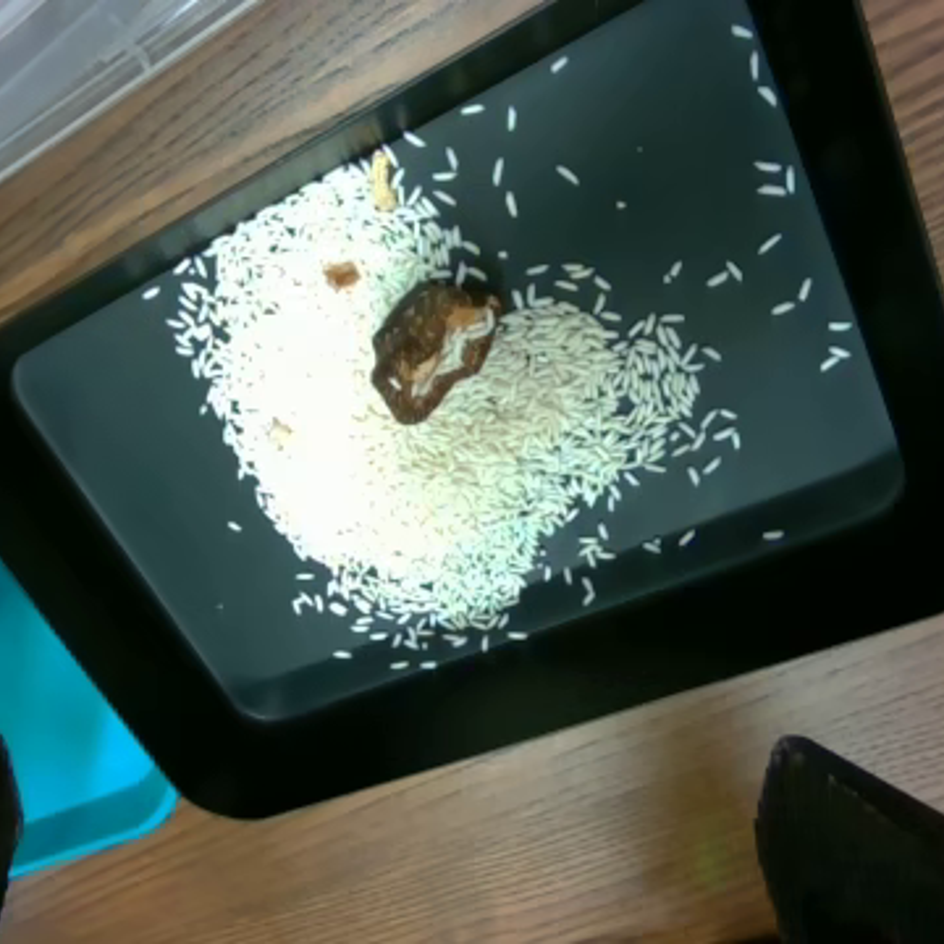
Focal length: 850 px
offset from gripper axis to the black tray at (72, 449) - left: 10.8 centimeters, down: 4.4 centimeters
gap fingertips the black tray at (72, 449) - 22.8 centimeters
